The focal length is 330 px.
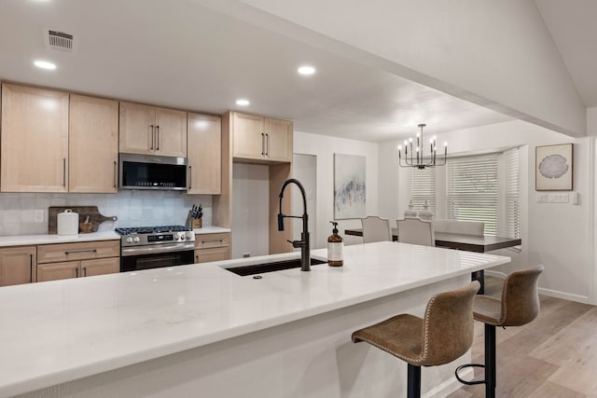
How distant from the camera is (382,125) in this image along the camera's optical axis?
4.70m

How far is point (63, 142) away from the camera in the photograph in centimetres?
320

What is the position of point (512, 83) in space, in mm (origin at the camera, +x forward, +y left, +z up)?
(2525, -1625, 878)

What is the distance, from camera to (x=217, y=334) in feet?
3.20

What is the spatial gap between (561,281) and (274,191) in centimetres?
378

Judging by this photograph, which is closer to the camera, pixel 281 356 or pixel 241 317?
pixel 241 317

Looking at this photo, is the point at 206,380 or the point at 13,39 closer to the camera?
the point at 206,380

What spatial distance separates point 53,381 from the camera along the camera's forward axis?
74 centimetres

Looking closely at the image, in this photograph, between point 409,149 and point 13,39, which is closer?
point 13,39

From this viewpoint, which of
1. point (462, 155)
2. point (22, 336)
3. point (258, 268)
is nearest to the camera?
point (22, 336)

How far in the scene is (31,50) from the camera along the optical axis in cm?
236

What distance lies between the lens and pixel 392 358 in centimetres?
183

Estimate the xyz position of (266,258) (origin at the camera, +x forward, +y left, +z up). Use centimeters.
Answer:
(208, 20, -37)

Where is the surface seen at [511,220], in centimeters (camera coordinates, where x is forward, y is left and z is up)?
(468, -300, -30)

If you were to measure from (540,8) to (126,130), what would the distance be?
4.02 m

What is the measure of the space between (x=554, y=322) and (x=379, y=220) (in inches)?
80.2

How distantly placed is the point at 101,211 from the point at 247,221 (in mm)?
1790

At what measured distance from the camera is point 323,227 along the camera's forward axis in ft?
18.0

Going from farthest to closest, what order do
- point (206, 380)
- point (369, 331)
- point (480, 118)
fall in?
point (480, 118)
point (369, 331)
point (206, 380)

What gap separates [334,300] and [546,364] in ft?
7.53

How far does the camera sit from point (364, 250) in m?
2.41

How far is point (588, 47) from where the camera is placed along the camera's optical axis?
9.87 ft

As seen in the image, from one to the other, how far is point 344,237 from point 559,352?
3456mm
